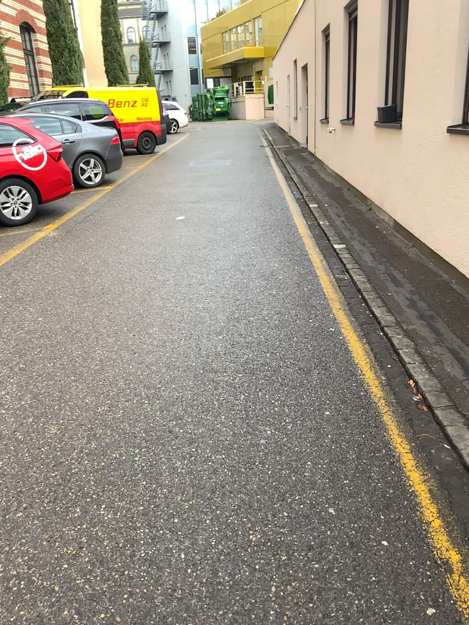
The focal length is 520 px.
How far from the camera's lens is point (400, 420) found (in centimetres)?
262

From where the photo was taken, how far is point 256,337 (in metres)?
3.57

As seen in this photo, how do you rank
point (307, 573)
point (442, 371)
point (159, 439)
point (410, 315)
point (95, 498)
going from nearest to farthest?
point (307, 573) → point (95, 498) → point (159, 439) → point (442, 371) → point (410, 315)

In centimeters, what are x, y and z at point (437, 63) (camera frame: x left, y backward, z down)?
(-164, -416, -194)

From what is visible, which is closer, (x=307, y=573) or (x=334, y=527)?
(x=307, y=573)

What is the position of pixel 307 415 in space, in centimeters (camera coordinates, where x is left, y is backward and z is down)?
(-39, -269, 57)

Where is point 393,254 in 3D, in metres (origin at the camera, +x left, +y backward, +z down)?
(-1.54, -5.00, -0.50)

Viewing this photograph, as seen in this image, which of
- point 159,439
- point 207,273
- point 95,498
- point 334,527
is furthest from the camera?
point 207,273

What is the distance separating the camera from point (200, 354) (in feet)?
11.0

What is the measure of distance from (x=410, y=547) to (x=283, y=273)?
3063 millimetres

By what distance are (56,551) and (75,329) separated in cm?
206

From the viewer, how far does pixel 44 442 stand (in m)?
2.52

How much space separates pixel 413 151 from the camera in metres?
4.77

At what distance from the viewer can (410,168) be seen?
488 centimetres

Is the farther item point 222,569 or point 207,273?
point 207,273

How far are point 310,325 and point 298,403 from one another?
103cm

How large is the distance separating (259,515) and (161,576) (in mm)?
449

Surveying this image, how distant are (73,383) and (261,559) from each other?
64.5 inches

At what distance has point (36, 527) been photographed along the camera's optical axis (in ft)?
6.59

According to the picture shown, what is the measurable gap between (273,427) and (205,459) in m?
0.41

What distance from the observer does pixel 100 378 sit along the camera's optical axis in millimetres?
3078

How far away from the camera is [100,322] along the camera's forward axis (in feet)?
12.7
